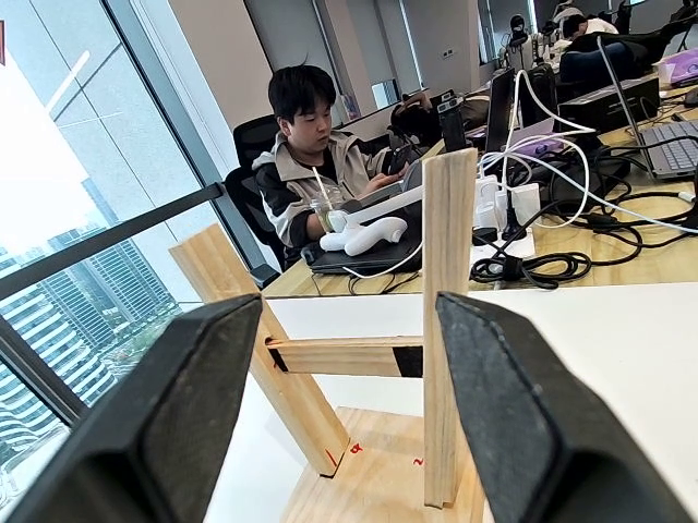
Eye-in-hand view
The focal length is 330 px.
Input: Can you see whether the point at [441, 216] or the point at [184, 94] is farther from the camera?
Output: The point at [184, 94].
Input: So how much further back is the point at [169, 21] than the point at [663, 272], then?
Output: 101.1 cm.
Input: Do you think the point at [88, 418] or the point at [522, 281] is closer to the camera?
Output: The point at [88, 418].
Input: Where along the depth axis is the point at [496, 211], counting from the camera?
Output: 52.6 cm.
